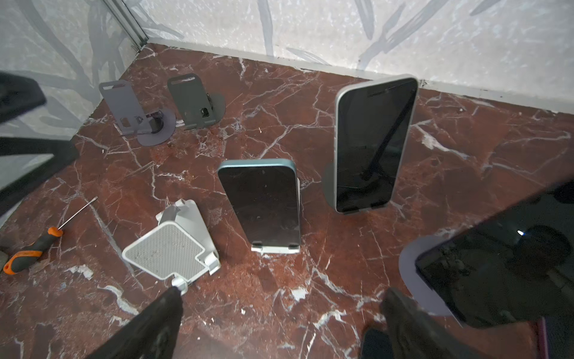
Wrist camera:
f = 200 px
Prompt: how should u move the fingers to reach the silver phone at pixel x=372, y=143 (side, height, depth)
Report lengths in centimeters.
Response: 9 cm to the right, 3 cm up, 13 cm forward

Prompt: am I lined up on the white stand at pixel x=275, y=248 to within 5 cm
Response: no

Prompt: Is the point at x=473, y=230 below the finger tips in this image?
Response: no

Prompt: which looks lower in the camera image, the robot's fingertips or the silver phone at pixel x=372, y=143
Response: the robot's fingertips

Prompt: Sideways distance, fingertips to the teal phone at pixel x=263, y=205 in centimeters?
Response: 2 cm to the left

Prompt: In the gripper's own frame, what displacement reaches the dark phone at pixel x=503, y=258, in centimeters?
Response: 18 cm to the right, 4 cm down, 6 cm forward

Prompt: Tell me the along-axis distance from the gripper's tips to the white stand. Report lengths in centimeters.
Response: 15 cm

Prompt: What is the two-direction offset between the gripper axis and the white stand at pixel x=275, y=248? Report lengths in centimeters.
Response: 1 cm to the left, 12 cm down

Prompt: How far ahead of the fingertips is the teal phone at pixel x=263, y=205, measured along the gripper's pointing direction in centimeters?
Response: 11 cm

